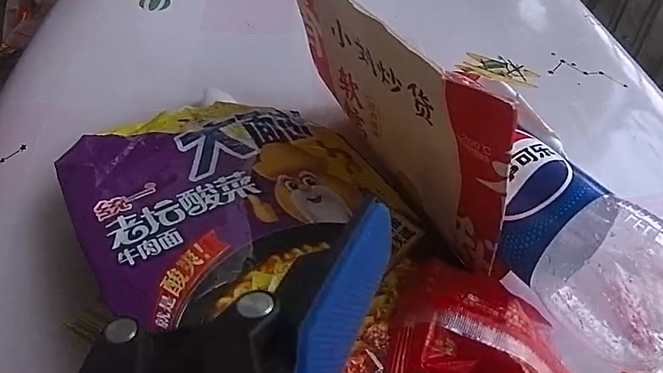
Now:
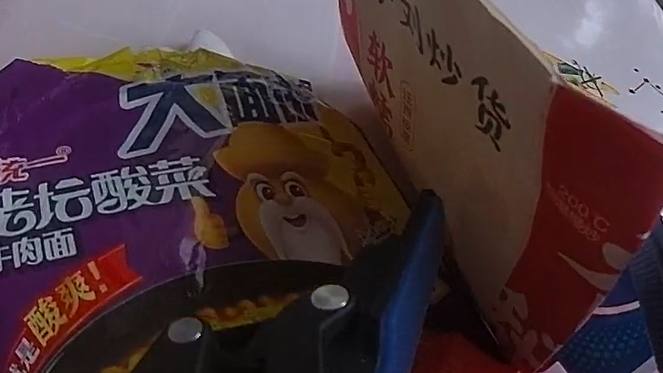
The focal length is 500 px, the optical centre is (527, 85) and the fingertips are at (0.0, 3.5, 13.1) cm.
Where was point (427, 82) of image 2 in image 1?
[382, 93]
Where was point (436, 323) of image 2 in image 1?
[418, 255]
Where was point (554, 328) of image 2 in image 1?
[489, 233]
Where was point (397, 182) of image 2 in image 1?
[374, 167]
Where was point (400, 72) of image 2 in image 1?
[364, 90]
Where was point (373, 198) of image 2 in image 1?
[362, 180]
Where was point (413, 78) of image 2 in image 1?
[373, 92]
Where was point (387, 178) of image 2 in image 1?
[368, 165]
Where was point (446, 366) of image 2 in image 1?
[430, 279]
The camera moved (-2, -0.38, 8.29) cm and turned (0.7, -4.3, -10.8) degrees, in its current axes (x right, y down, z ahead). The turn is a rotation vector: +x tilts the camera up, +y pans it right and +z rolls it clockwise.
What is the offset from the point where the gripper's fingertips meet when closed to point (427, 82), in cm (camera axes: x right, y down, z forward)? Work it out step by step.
Match in image 1: (382, 93)
Lens distortion: small
Corrected for the turn = (382, 93) rotated by (-0.7, 4.3, 10.8) degrees = (422, 76)
Disparity in y = 76 - 82 = -6 px, too small to triangulate
Estimated depth ≈ 13.7 cm
Right of the camera = (x - centre x) * depth / focal length = (427 - 527) * 13.7 / 500 = -2.7 cm
Down from the camera = (y - centre y) * depth / focal length = (82 - 85) * 13.7 / 500 = -0.1 cm
From the fingertips = (right, down, depth) - fingertips = (-2.7, -0.1, 13.7) - (0.0, 3.5, 13.1) = (-2.7, -3.6, 0.6) cm
Between the fingers? no
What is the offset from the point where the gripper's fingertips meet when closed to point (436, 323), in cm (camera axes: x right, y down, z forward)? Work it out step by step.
Match in image 1: (418, 255)
Lens distortion: too large to triangulate
Estimated depth ≈ 15.4 cm
Right of the camera ≈ -3.1 cm
Down from the camera ≈ 8.1 cm
From the fingertips = (right, down, depth) - fingertips = (-3.1, 8.1, 15.4) - (0.0, 3.5, 13.1) = (-3.1, 4.6, 2.3) cm
Between the fingers? no
